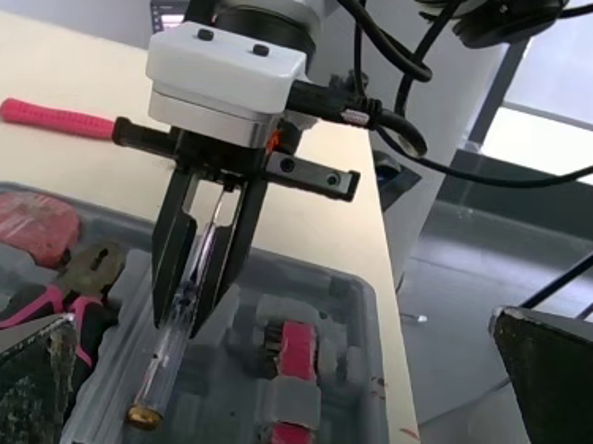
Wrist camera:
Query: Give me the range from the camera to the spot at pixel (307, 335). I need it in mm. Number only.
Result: 311
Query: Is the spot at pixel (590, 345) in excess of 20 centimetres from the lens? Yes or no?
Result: No
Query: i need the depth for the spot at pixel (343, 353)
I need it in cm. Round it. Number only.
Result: 32
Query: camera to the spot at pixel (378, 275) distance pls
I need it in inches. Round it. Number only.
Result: 16
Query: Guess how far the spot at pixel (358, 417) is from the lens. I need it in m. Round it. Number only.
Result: 0.28
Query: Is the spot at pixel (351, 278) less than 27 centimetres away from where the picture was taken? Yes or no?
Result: No
